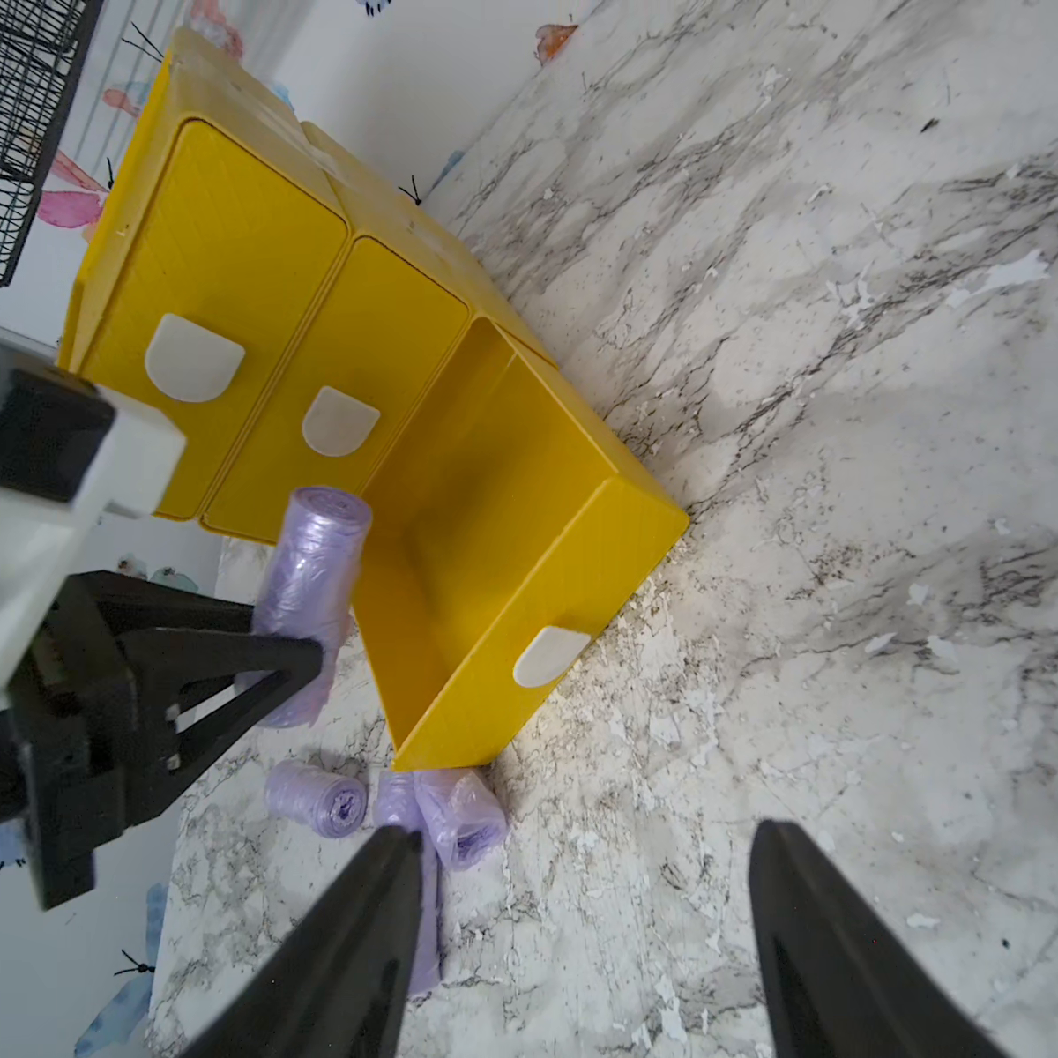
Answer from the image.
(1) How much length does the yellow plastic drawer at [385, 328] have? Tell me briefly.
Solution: End to end, the yellow plastic drawer at [385, 328] spans about 18.0 centimeters.
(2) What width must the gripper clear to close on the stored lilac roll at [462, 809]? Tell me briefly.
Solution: To grasp the stored lilac roll at [462, 809], the gripper must open about 3.8 centimeters.
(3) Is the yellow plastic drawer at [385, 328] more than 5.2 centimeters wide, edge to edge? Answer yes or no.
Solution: Yes
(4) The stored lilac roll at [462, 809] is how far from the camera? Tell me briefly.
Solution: The range from the camera to the stored lilac roll at [462, 809] is 30.5 centimeters.
